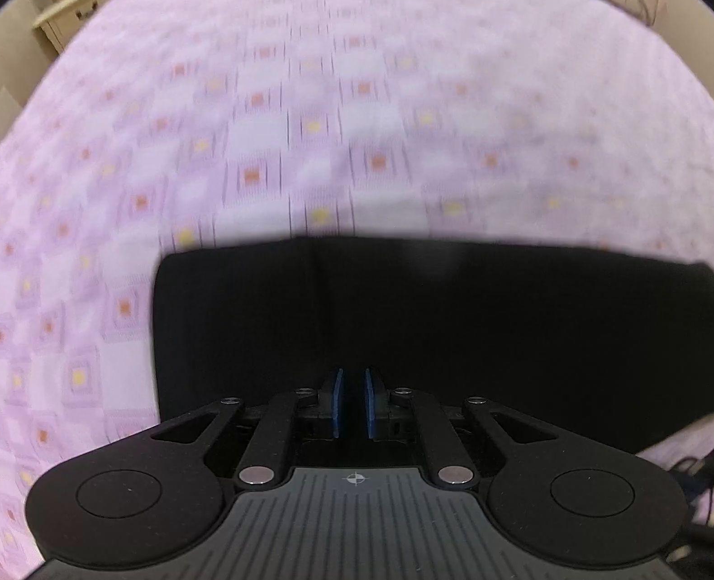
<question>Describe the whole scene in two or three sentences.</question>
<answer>A black piece of fabric lies spread out on a pale purple sheet with a pattern of small orange and yellow squares. The dark gripper with its two jaws fills the bottom of the view, and there's a bit of some dark object at the lower right edge.</answer>
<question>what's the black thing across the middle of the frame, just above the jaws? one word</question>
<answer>Fabric</answer>
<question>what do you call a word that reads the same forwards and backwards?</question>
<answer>It's called a palindrome, like "level".</answer>
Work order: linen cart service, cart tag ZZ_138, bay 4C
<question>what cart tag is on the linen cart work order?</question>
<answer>ZZ_138</answer>
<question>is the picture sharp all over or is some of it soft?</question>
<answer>Some of it is soft, with the patterned cloth looking blurry while the gripper is fairly crisp.</answer>
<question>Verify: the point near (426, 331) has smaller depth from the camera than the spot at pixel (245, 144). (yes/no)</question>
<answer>yes</answer>
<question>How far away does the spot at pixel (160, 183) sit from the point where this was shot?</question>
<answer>approx. 0.197 m</answer>
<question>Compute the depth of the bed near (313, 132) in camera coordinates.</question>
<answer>approx. 0.210 m</answer>
